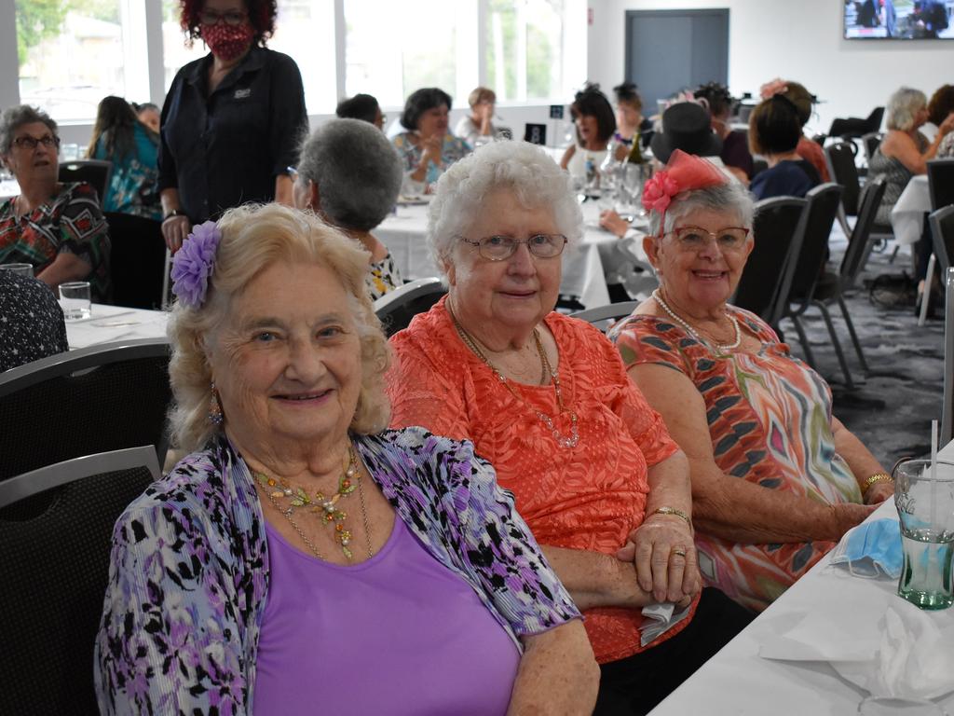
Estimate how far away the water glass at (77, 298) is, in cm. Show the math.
Edge pixels: (75, 281), (75, 320)
Real size ≈ 11.4 cm
Size in the image = 320 - 281 = 39 px
Focal length ≈ 1070 px
Distance from the camera = focal length * real size / size in the image = 1070 * 11.4 / 39 = 312.8 cm
